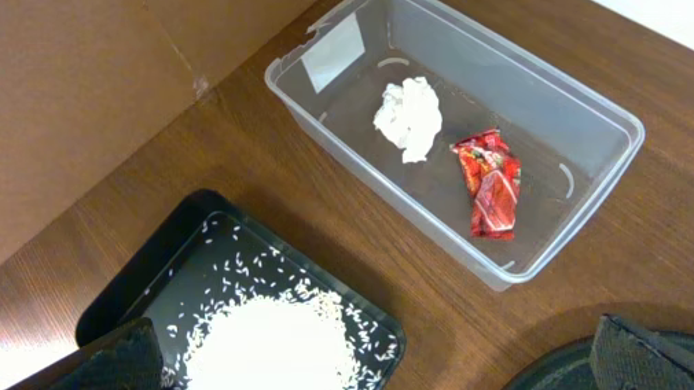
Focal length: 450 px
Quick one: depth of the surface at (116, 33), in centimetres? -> 44.8 centimetres
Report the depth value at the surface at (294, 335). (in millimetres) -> 426 millimetres
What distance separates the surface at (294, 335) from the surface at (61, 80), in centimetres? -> 32.9 centimetres
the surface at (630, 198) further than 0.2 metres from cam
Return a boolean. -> True
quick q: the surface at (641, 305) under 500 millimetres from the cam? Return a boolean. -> True
